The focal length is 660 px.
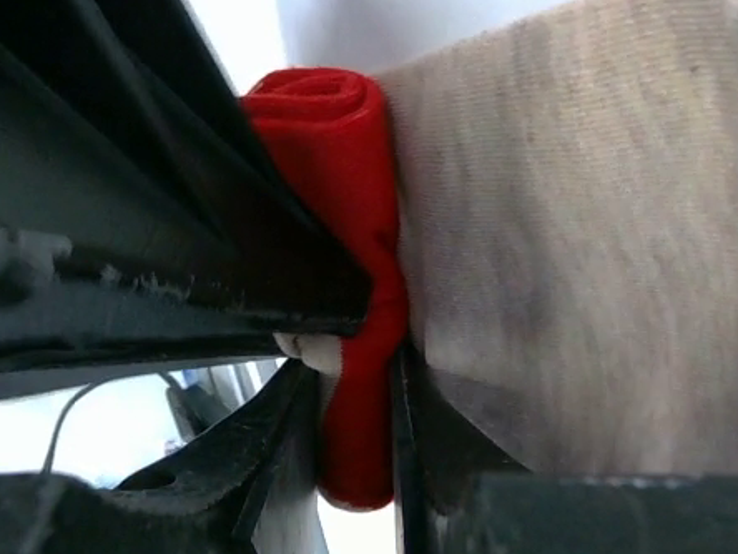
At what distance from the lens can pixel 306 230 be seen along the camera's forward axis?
0.12 metres

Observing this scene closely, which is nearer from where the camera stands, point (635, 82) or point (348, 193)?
point (635, 82)

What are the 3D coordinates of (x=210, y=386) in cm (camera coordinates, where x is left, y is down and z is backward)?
(6.8, 4.7, -28.2)

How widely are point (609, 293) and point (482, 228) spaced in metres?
0.02

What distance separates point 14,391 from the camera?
0.08m

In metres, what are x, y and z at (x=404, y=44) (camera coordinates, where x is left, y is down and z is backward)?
(-0.006, -0.042, -0.116)

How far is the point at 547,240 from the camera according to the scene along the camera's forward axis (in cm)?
10.3

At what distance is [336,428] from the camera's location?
127 millimetres

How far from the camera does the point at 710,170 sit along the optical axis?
82mm

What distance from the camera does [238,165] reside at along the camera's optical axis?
11.2cm

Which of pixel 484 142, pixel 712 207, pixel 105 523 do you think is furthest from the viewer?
pixel 484 142

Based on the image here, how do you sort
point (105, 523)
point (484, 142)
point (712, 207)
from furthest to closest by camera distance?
point (484, 142) > point (712, 207) > point (105, 523)

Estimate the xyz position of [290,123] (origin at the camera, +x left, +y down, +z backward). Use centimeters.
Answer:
(1.4, -2.7, -11.5)

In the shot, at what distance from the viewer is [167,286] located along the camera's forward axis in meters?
0.08

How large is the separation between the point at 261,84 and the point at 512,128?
0.05 m

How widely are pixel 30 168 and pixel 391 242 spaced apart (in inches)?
2.60

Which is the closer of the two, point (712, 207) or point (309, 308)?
point (712, 207)

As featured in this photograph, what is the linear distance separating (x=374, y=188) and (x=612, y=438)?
0.06 metres

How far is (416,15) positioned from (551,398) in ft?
0.24

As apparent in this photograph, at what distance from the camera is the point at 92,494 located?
0.04 meters

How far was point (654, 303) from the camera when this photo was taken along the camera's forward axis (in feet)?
0.31

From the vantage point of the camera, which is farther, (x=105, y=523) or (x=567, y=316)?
(x=567, y=316)

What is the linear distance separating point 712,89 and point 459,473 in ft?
0.18
